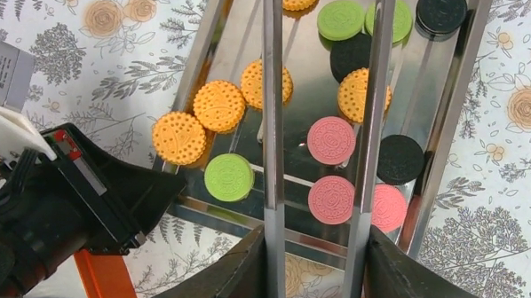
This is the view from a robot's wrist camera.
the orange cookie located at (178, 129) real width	5.0 centimetres
